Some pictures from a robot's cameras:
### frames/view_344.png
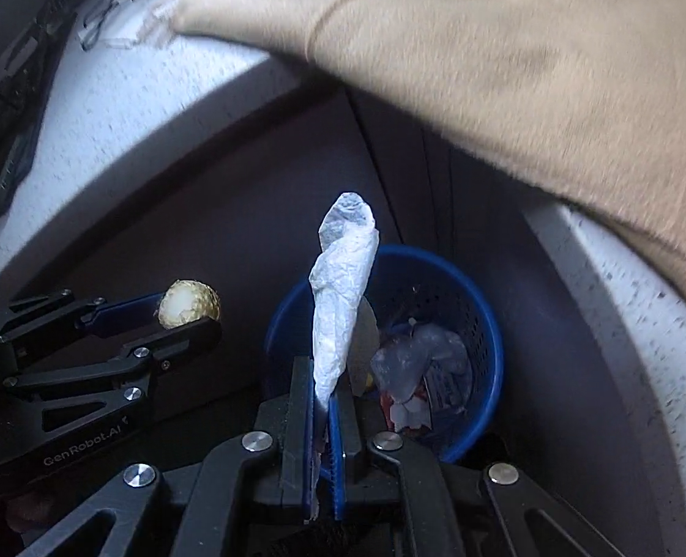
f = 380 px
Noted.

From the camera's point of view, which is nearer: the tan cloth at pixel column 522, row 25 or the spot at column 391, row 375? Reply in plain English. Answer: I'd say the tan cloth at pixel column 522, row 25.
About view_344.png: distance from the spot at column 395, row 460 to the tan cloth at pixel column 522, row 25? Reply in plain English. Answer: That's roughly 164 millimeters.
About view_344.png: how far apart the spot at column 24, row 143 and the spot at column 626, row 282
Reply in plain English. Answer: Best guess: 424 millimeters.
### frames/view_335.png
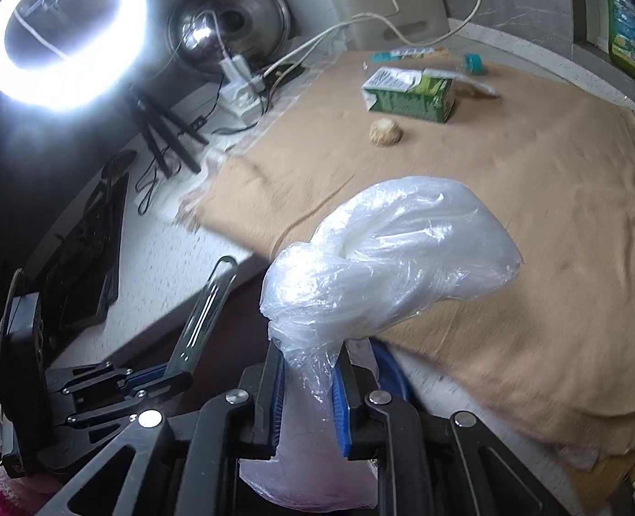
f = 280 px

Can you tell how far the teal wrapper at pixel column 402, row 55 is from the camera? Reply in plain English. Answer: Around 318 millimeters.
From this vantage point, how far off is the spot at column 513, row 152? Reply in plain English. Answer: Somewhere near 232 millimeters.
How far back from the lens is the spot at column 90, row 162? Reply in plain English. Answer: 553 millimeters.
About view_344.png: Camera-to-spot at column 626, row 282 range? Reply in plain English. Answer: It's about 100 millimeters away.
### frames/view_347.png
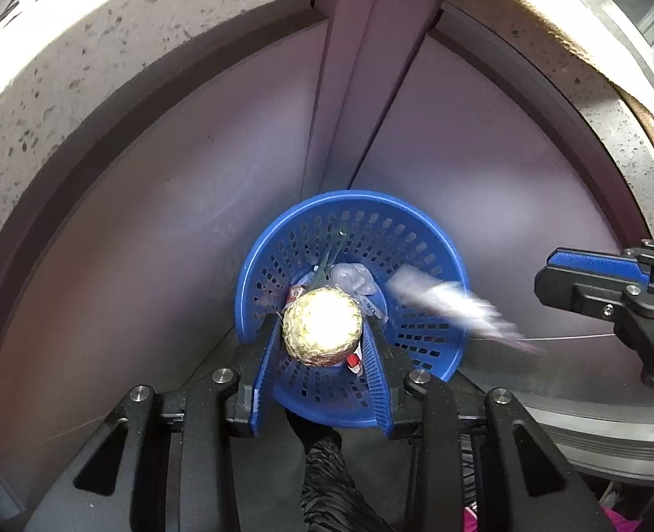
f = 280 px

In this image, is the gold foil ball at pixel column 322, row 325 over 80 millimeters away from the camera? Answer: Yes
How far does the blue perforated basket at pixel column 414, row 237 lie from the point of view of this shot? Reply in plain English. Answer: Maybe 331 millimeters.
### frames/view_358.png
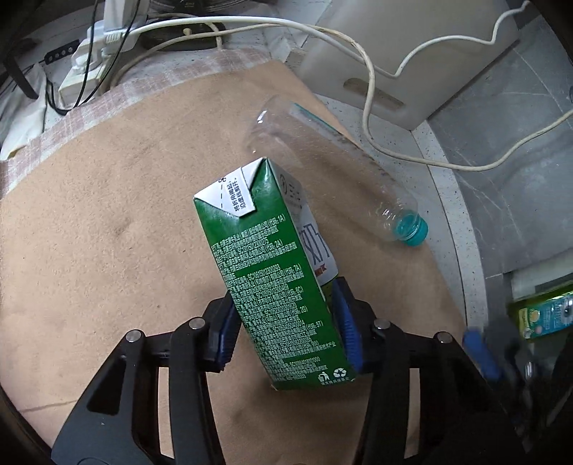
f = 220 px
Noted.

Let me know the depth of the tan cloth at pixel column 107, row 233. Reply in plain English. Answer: That's 109 millimeters.
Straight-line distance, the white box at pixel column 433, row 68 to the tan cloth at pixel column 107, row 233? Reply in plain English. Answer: It comes to 427 millimeters.
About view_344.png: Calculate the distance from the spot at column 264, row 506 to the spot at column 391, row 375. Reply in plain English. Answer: Best guess: 465 millimeters.
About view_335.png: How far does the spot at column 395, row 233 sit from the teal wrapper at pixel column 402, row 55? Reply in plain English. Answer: I'd say 364 millimeters.
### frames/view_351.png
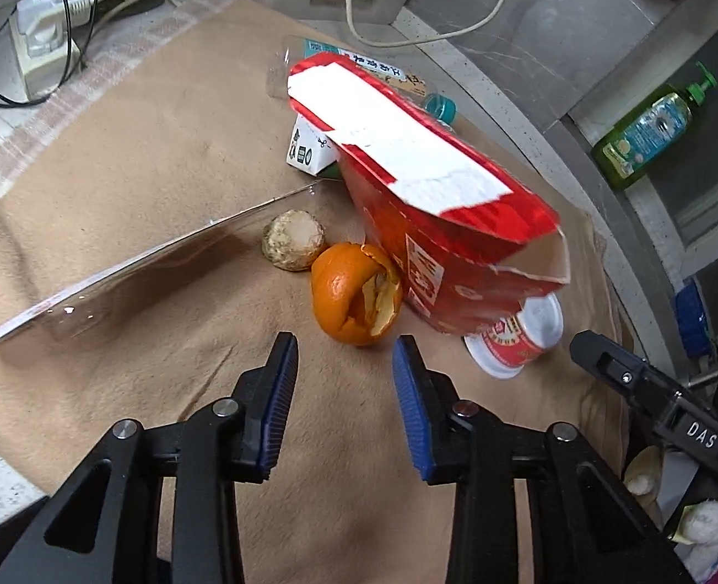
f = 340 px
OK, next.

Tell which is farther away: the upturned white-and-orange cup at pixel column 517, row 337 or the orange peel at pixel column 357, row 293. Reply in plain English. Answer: The upturned white-and-orange cup sits farther back.
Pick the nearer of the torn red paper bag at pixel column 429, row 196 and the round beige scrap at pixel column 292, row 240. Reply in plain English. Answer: That's the torn red paper bag.
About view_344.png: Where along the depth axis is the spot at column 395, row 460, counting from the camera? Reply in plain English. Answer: Close to 75 millimeters.
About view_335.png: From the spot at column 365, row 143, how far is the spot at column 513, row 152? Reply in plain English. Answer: I get 168 millimeters.
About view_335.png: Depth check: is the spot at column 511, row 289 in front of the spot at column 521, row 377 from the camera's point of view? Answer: No
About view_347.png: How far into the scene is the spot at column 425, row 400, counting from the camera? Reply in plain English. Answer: It's 69 millimeters away.
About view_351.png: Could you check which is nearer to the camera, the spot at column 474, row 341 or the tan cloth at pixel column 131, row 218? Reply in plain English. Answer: The tan cloth at pixel column 131, row 218 sits closer.
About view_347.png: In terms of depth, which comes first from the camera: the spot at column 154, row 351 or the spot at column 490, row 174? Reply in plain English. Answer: Pretty sure it's the spot at column 490, row 174.
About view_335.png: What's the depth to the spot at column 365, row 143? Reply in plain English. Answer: Approximately 306 millimeters.
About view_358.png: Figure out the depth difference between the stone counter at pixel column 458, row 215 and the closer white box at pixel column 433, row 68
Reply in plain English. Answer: Roughly 92 millimeters farther from the camera.
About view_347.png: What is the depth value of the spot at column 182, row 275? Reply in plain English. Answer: Somewhere near 222 millimeters.
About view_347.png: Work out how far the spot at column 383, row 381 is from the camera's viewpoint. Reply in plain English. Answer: 81 millimeters, roughly.
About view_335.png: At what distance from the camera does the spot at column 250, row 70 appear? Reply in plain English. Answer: Somewhere near 430 millimeters.
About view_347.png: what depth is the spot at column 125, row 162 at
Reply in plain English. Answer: Estimated at 94 millimeters.
